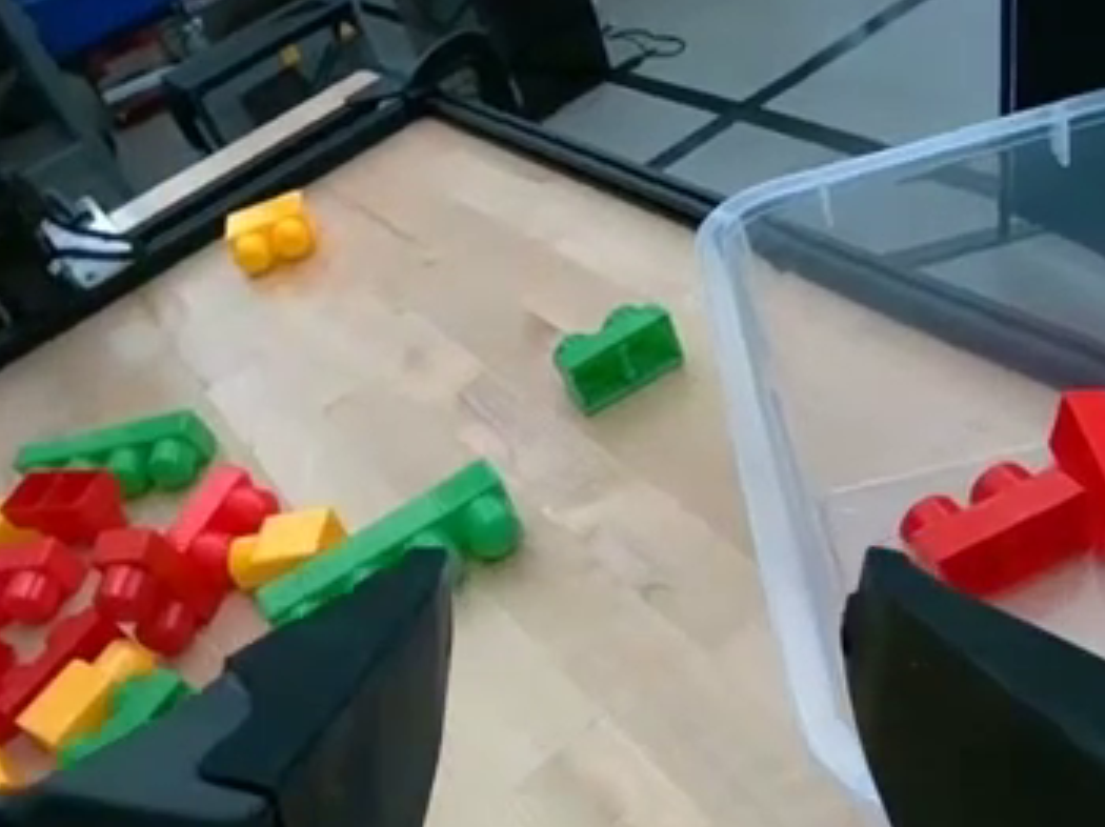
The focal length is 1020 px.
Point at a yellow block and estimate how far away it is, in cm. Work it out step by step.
Pixel: (298, 531)
Edges: (232, 571), (333, 512)
Span in pixels = √((333 - 232)² + (571 - 512)²) = 117 px
Actual span ≈ 6.0 cm
Depth = focal length × actual span / span in pixels = 1020 × 6.0 / 117 = 52.3 cm
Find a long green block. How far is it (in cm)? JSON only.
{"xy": [159, 449], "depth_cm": 60.8}
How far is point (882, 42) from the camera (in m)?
2.654
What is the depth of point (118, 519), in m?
0.599
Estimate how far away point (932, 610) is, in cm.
8.9
